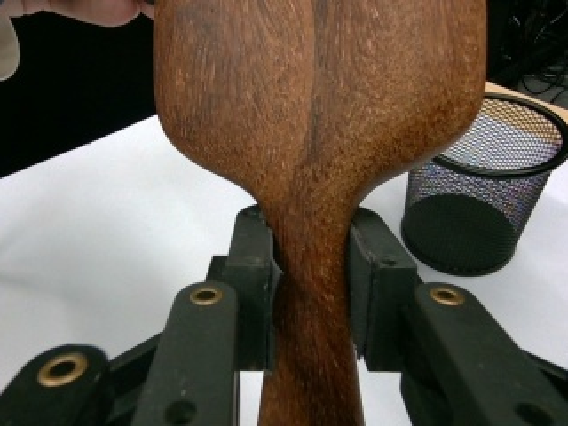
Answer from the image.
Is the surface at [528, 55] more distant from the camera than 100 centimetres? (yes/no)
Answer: Yes.
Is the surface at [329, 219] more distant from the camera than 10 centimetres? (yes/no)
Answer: No.
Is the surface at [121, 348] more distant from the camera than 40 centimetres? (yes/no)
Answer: No.
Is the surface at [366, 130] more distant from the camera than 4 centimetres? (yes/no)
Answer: Yes.
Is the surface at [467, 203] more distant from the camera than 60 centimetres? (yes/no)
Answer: No.
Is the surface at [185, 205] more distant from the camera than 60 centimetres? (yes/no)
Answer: No.
